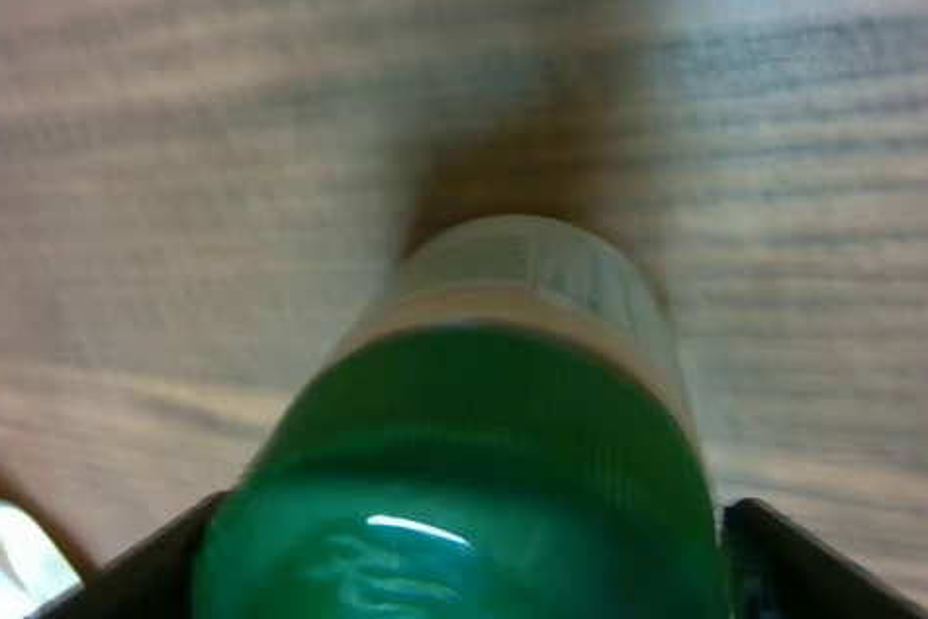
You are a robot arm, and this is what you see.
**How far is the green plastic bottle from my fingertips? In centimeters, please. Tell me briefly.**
4 cm in a straight line.

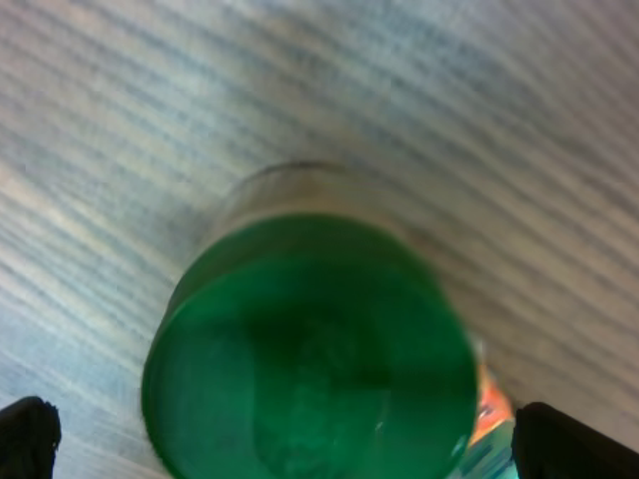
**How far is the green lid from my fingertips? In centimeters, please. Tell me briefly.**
2 cm in a straight line.

